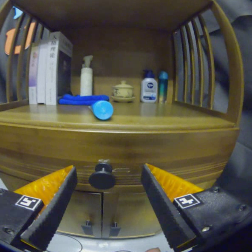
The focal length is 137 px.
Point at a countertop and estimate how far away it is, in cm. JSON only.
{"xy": [156, 120], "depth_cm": 22.3}
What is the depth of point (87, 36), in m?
0.470
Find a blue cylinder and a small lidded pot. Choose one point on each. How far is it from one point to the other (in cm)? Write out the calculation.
Blue cylinder: at (102, 110), depth ≈ 21.1 cm
Small lidded pot: at (123, 91), depth ≈ 44.9 cm
Offset across the image ≈ 9.6 cm
Depth offset = 44.9 - 21.1 = 23.8 cm
Total distance = √(offset across the image² + depth offset²) = √(9.6² + 23.8²) = 25.7 cm
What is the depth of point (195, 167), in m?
0.195
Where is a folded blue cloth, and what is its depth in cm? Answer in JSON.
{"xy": [82, 99], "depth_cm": 39.0}
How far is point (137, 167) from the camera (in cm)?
19.5
